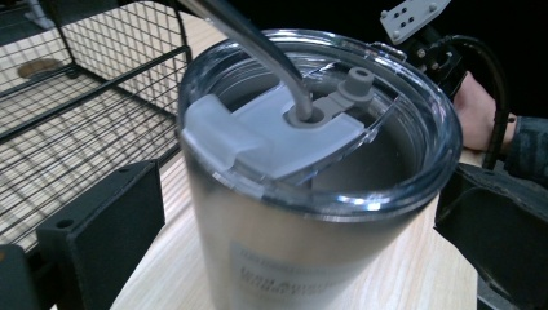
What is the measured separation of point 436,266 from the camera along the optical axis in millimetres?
227

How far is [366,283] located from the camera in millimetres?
213

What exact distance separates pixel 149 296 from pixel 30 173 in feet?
0.530

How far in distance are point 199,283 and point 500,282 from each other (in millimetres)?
183

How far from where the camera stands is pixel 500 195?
6.7 cm

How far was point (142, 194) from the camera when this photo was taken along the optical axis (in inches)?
3.03

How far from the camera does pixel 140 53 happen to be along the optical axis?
393 millimetres

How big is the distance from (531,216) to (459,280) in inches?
7.92

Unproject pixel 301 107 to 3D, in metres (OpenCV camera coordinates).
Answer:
(0.009, -0.015, 0.088)

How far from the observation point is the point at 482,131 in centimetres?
30.1

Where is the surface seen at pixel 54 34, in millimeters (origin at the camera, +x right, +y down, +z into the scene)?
(-322, -178, 409)

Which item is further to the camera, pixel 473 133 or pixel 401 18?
pixel 473 133

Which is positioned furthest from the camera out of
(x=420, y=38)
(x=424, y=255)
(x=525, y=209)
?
(x=420, y=38)

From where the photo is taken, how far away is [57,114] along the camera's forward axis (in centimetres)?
15.7

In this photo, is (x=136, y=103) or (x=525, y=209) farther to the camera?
(x=136, y=103)

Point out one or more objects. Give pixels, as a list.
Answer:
- lidded steel tumbler (309, 193)

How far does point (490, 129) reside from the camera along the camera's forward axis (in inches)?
11.76

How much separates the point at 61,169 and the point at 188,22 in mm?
336
